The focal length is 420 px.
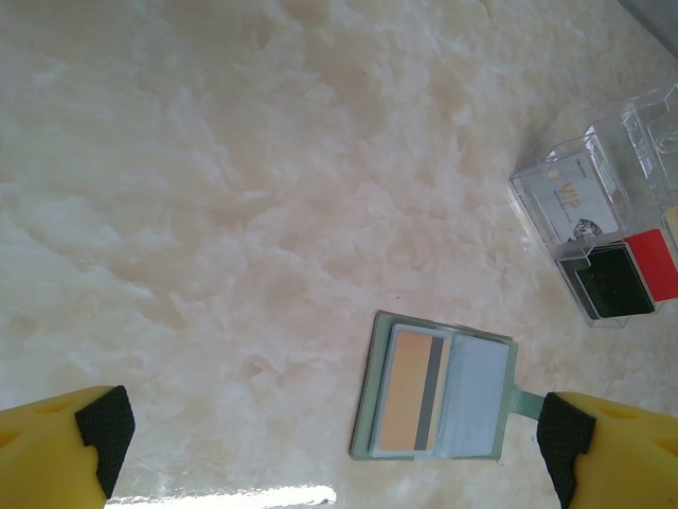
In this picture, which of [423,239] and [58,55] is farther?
[423,239]

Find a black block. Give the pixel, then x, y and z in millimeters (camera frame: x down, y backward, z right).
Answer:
(614, 281), at (22, -394, 271)

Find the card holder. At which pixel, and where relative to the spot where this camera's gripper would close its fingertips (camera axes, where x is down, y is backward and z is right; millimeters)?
(482, 382), offset (70, -254, 126)

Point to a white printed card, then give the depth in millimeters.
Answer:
(567, 196), 369 millimeters

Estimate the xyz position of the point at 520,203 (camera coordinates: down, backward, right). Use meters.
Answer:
(-0.051, -0.383, 0.174)

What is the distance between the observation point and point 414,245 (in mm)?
321

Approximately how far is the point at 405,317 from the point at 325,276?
0.07 metres

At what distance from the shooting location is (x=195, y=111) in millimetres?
240

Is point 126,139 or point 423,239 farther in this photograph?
point 423,239

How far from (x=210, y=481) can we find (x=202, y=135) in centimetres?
20.4

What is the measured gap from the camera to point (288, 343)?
269mm

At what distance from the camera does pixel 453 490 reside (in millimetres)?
343

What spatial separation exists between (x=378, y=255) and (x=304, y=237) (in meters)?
0.06

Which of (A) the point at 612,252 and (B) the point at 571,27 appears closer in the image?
(A) the point at 612,252

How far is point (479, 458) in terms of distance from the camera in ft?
1.17

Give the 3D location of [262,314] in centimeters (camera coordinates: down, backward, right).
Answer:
(3.5, -26.1, -4.3)

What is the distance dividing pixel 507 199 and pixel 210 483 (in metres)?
0.32

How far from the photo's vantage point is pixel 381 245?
306mm

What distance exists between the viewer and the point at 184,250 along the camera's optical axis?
0.24 m

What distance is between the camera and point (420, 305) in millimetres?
324

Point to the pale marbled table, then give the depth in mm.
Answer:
[212,191], 245 mm
